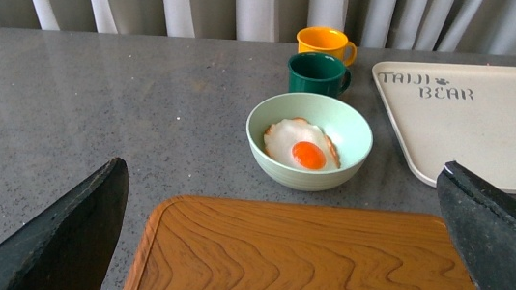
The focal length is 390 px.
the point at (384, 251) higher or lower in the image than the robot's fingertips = lower
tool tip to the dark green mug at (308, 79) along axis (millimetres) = 336
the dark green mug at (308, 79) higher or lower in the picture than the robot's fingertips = higher
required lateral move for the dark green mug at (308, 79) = right
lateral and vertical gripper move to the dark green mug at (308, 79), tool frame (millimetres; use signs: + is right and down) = (69, 154)
